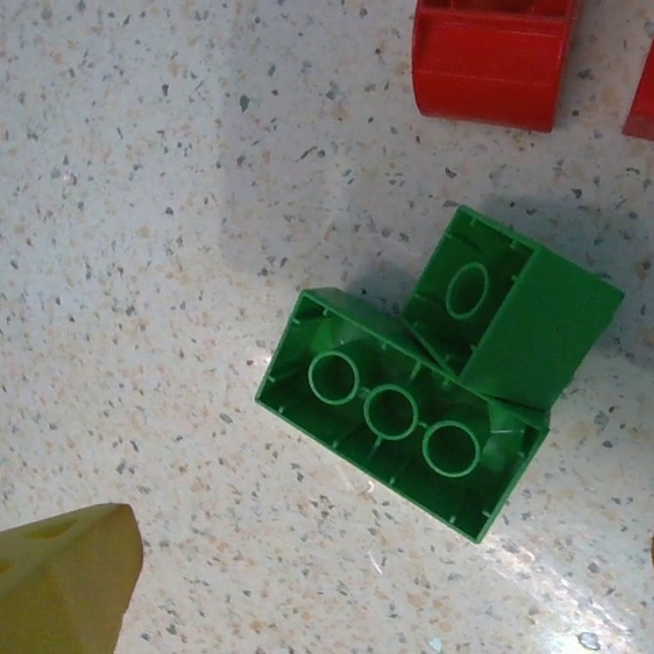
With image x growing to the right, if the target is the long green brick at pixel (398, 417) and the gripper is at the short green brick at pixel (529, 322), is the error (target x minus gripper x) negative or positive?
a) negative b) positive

a

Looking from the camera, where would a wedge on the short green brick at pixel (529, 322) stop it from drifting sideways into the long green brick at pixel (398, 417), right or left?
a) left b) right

a

